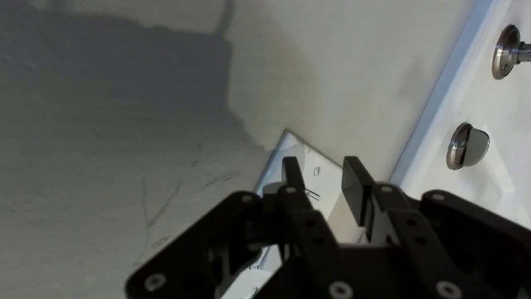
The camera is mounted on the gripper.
In the real world, how wide is the door knob at (471, 139)?
a: 6 inches
b: 3 inches
c: 2 inches
Answer: c: 2 inches
Please tell me the depth of the door knob at (471, 139) as seen from the camera.
a: 15 inches
b: 32 inches
Answer: a: 15 inches
